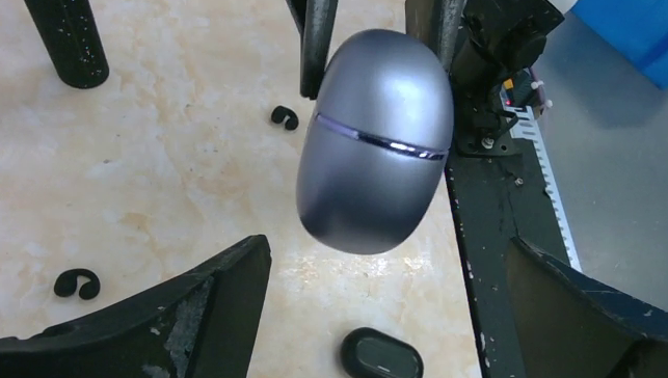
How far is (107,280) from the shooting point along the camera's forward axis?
0.341m

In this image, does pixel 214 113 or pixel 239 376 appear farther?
pixel 214 113

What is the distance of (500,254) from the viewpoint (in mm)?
419

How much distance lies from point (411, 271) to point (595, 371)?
319mm

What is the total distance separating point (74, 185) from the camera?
0.368 metres

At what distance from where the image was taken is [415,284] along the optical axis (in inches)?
15.36

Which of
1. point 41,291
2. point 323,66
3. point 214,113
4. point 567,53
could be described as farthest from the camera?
point 567,53

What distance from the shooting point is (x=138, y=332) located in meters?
0.077

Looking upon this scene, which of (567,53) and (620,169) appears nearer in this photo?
(620,169)

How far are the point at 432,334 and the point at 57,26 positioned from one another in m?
0.373

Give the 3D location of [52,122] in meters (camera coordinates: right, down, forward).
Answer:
(-0.226, -0.054, 0.387)

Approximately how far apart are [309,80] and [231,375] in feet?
0.258

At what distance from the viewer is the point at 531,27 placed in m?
0.381

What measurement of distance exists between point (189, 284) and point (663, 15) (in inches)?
26.62

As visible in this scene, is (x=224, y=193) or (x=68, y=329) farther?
(x=224, y=193)

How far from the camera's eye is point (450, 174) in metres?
0.452

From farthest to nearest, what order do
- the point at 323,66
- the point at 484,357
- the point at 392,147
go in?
the point at 484,357 → the point at 323,66 → the point at 392,147

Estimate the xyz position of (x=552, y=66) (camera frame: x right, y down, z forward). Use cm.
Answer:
(28.7, -16.1, 56.2)

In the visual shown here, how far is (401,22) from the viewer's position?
0.540 metres

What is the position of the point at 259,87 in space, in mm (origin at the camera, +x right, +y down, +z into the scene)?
(-72, -99, 449)

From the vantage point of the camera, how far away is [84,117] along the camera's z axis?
0.396 metres

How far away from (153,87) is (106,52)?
0.178ft
